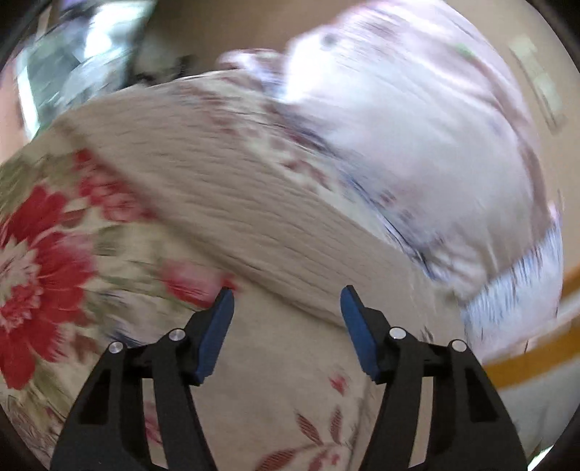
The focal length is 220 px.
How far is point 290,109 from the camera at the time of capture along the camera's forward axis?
0.25 meters

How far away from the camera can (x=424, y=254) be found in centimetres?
30.3

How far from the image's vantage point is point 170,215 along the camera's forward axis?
0.13 meters

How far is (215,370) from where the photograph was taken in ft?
0.35

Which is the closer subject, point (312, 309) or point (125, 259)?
point (125, 259)

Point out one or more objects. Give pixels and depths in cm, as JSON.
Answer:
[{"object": "bedspread", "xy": [290, 398], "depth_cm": 12.2}]

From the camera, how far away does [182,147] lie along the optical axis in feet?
0.48

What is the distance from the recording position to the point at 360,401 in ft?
0.50

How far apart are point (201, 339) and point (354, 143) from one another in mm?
247

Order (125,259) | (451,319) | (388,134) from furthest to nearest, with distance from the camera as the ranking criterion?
1. (451,319)
2. (388,134)
3. (125,259)

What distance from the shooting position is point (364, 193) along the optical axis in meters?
0.29

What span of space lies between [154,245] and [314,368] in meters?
0.14

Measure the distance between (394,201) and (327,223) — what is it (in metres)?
0.11

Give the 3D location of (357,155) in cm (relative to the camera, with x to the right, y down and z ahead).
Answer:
(8.1, -9.7, 24.3)

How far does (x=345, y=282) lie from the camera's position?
202 mm

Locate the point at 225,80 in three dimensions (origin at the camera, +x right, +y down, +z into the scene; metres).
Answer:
(-0.080, -0.197, 0.222)

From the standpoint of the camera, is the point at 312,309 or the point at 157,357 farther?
the point at 312,309

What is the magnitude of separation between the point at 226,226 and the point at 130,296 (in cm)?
7.9
